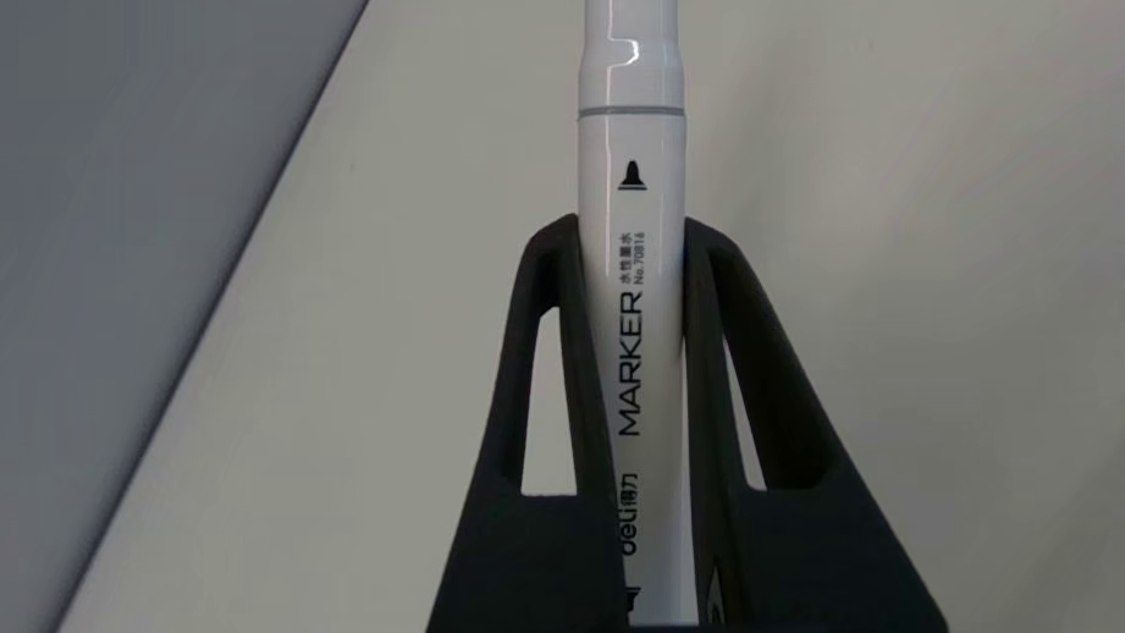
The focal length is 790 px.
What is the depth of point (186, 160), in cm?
24.0
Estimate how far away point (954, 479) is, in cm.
19.0
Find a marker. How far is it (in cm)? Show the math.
Pixel: (633, 71)
Edge pixels: (582, 240), (682, 239)
Size in the image = sqrt((682 - 582)^2 + (240 - 239)^2) = 100 px
Physical size: about 1.5 cm
Depth = focal length * physical size / size in the image = 790 * 1.5 / 100 = 11.8 cm
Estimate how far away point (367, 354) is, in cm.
25.3
